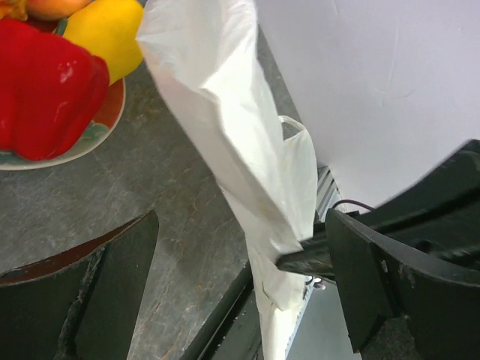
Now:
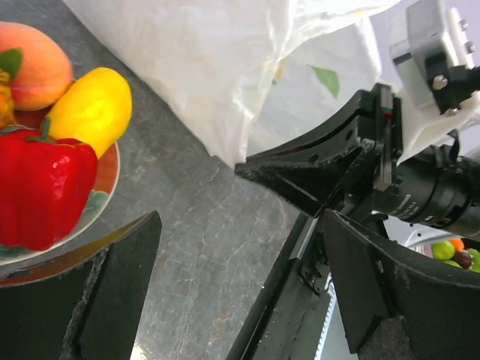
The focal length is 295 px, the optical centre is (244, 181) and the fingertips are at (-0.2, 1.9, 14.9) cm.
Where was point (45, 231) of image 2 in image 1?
[40, 140]
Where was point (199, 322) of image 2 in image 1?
[179, 285]
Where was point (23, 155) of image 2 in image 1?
[35, 43]
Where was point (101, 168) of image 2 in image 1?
[104, 102]
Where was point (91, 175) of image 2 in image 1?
[100, 94]
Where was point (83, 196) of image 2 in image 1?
[85, 116]
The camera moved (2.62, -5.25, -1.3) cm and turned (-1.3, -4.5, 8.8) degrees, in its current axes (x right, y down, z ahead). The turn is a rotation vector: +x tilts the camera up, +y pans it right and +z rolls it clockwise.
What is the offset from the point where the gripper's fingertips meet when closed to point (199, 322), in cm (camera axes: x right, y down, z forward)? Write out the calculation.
Same point in image 1: (179, 285)
Lens distortion: small
Corrected for the turn = (179, 285) rotated by (1.3, 4.5, -8.8) degrees = (219, 283)
Parallax in y = 283 − 322 = -39 px
Pixels from centre = 283 − 181 = 102 px
Depth = (focal length × move down − pixels from centre × move ahead) ÷ parallax = (295 × (-5.25) − 102 × (-1.3)) ÷ (-39) = (-1548.75 − (-132.6)) ÷ (-39) = -1416.15 ÷ (-39) = 36.3 cm
Right of the camera ≈ -5.6 cm
Down from the camera ≈ 17.6 cm
From the fingertips = (right, down, depth) − fingertips = (-5.6, 17.6, 36.3) − (-0.2, 1.9, 14.9) = (-5.4, 15.7, 21.4) cm
If I closed now, would that point be between the fingertips? no
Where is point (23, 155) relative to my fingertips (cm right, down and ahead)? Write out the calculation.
Same point in image 1: (35, 43)
Lens distortion: small
Corrected for the turn = (35, 43) rotated by (1.3, 4.5, -8.8) degrees = (48, 73)
Parallax in y = 73 − 155 = -82 px
Pixels from centre = 73 − 181 = -108 px
Depth = (focal length × move down − pixels from centre × move ahead) ÷ parallax = (295 × (-5.25) − (-108) × (-1.3)) ÷ (-82) = (-1548.75 − 140.4) ÷ (-82) = -1689.15 ÷ (-82) = 20.6 cm
Right of the camera ≈ -15.6 cm
Down from the camera ≈ -1.8 cm
From the fingertips = (right, down, depth) − fingertips = (-15.6, -1.8, 20.6) − (-0.2, 1.9, 14.9) = (-15.4, -3.7, 5.7) cm
If I closed now, would that point be between the fingertips? no
